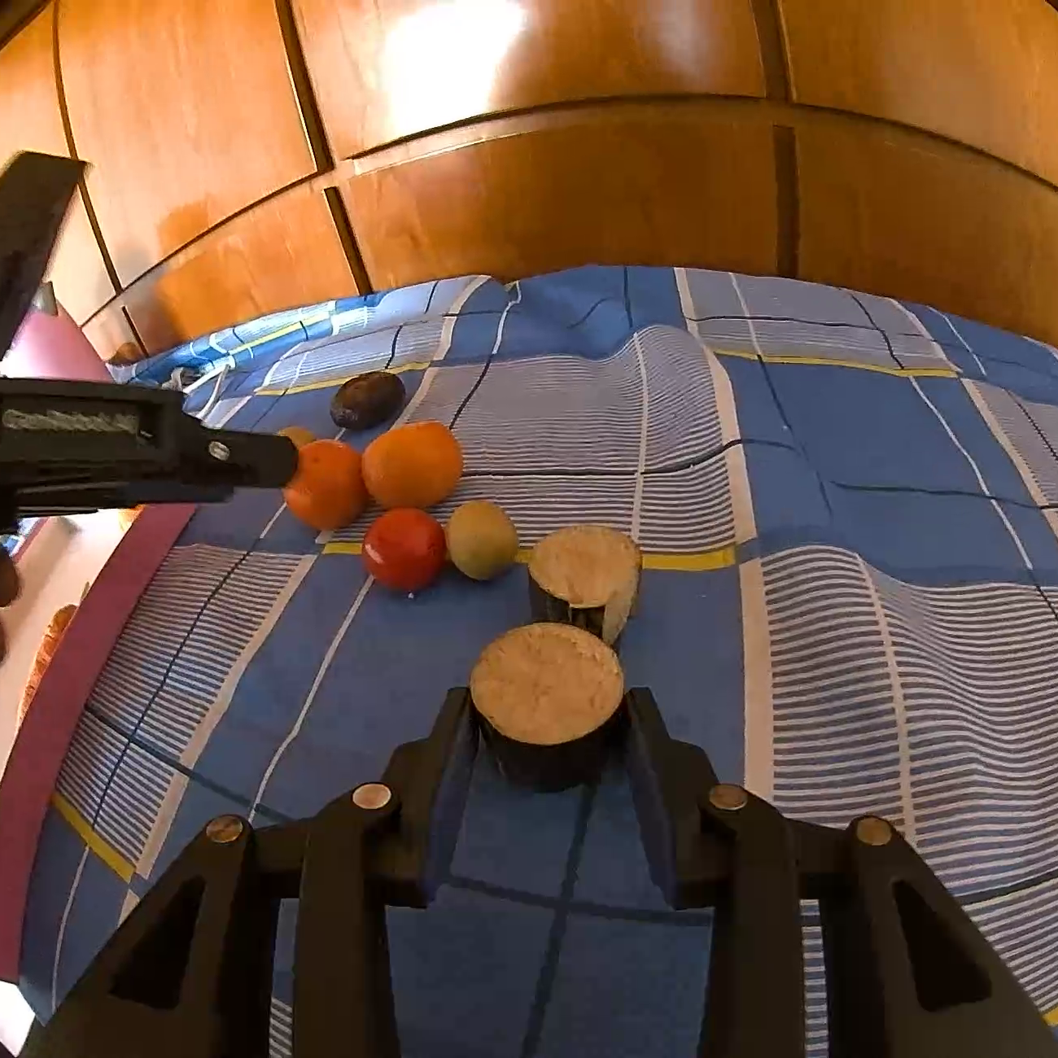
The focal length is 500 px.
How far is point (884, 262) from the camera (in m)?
0.300
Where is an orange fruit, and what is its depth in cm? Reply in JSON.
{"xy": [412, 465], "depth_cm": 18.7}
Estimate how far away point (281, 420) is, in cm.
29.8
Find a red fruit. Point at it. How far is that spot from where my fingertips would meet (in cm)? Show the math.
Where the fingertips would meet: at (552, 706), depth ≈ 12.9 cm
Red fruit: at (403, 548), depth ≈ 16.3 cm
Forward = object depth - fingertip depth = 16.3 - 12.9 = 3.4 cm
Right of the fingertips ≈ -5.0 cm
Down from the fingertips ≈ -4.3 cm
Straight-line distance = √(forward² + right² + down²) = √(3.4² + (-5.0)² + (-4.3)²) = 7.4 cm
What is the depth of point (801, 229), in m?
0.307
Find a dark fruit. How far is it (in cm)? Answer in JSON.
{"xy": [366, 398], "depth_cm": 25.3}
